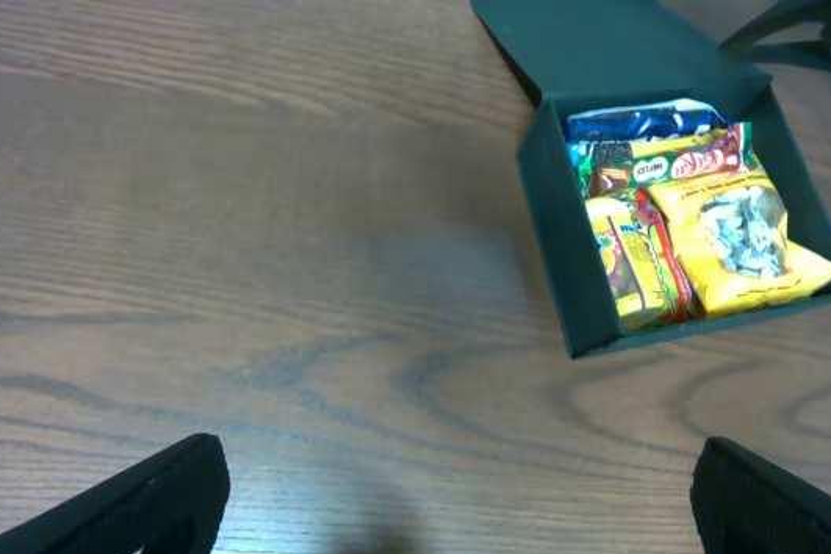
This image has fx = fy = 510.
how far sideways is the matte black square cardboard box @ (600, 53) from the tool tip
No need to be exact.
Around 5 inches to the right.

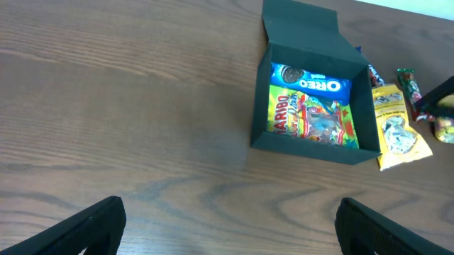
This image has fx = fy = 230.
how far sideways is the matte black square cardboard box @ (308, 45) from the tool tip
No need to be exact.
Around 6 inches to the right.

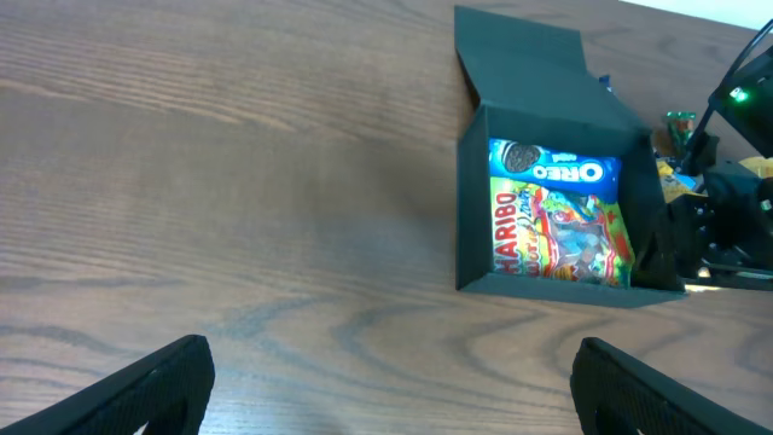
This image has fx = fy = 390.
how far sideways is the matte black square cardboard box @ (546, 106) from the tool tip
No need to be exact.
Around 7 inches to the right.

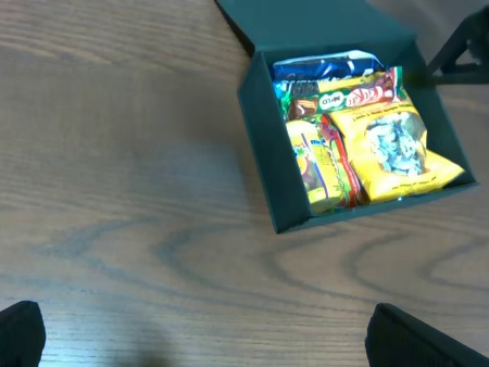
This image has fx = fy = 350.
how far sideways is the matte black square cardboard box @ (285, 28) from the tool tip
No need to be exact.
Around 4 inches to the right.

